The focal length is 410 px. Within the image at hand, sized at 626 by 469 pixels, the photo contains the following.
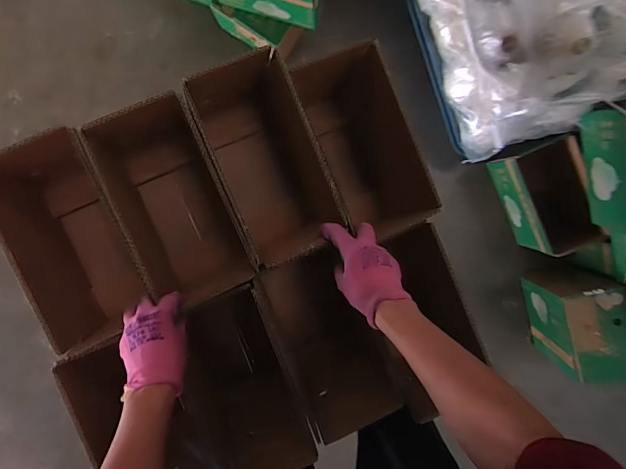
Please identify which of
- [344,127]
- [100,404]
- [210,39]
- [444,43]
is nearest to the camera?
[100,404]

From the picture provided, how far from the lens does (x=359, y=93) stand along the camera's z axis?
68.8cm

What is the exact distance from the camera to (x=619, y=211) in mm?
936

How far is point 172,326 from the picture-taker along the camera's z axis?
1.644 feet

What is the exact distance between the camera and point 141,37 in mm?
1245

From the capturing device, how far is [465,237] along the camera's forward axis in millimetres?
1368

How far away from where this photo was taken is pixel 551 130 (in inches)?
40.44

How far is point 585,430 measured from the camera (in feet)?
5.022

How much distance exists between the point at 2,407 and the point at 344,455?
49.51 inches

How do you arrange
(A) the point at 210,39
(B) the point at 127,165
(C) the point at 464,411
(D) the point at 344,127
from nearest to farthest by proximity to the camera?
(C) the point at 464,411, (B) the point at 127,165, (D) the point at 344,127, (A) the point at 210,39

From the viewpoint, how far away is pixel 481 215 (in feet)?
4.328

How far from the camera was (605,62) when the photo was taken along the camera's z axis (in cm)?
73.7

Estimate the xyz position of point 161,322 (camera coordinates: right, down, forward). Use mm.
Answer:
(-184, 107, 494)

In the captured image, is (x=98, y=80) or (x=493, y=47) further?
(x=98, y=80)

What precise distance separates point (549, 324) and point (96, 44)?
1.538 metres

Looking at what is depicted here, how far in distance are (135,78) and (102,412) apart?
104.7 centimetres

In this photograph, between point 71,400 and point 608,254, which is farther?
point 608,254

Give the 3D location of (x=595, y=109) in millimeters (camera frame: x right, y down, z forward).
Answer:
(603, -268, 919)

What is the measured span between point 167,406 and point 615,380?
1.051 metres

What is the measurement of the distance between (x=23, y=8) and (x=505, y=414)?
1.621m

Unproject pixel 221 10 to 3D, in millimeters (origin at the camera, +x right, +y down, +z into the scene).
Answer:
(-243, -592, 1082)

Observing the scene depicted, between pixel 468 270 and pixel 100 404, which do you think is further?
pixel 468 270

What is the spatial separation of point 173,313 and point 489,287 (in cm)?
109.6
